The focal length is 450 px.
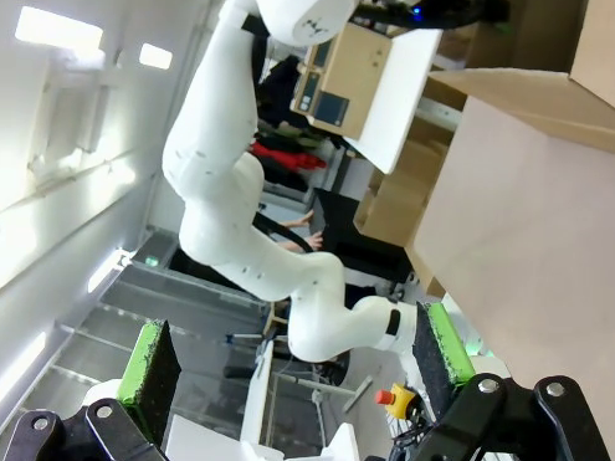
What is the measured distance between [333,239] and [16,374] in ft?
8.922

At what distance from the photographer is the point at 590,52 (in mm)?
371

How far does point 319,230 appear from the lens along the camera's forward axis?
2928mm

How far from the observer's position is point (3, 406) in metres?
2.815

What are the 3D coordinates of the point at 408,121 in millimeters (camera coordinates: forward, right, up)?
(1569, 364, 389)

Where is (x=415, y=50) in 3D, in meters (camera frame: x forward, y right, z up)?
(1.680, 0.440, 0.714)

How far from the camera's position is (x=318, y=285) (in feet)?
2.962

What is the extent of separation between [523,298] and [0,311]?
10.605 ft

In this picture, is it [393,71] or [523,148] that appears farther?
[393,71]

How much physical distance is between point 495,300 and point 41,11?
273.8 cm

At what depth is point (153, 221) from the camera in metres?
5.673

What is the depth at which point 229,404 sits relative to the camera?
3692 millimetres

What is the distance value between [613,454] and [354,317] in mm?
586

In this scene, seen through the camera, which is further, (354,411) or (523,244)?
(354,411)

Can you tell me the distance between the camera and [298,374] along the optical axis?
152.80 inches

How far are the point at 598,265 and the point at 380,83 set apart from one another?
1778 millimetres

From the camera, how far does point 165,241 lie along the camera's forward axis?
18.584ft

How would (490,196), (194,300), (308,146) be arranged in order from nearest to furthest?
(490,196), (194,300), (308,146)

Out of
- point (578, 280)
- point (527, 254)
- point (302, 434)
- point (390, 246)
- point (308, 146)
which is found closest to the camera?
point (578, 280)

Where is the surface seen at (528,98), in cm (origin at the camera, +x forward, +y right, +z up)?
(45.9, 25.3, 14.7)

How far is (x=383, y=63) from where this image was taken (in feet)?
6.893

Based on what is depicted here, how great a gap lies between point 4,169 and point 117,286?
2501mm

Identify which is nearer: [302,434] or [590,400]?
[590,400]
